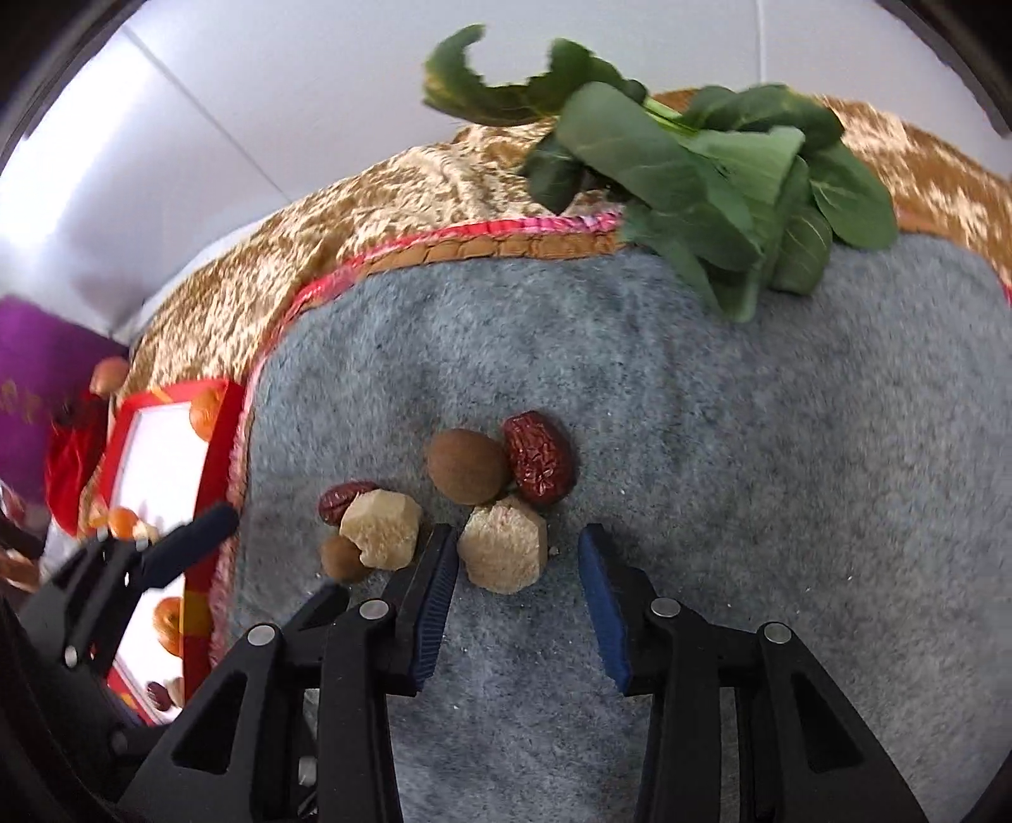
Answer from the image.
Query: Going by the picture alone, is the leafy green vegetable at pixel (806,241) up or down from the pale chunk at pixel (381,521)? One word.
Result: up
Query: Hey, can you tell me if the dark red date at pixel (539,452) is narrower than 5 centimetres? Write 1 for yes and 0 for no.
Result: 1
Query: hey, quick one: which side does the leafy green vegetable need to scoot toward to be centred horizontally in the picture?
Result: left
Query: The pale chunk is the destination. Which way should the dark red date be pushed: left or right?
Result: left
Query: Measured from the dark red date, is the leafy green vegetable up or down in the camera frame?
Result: up
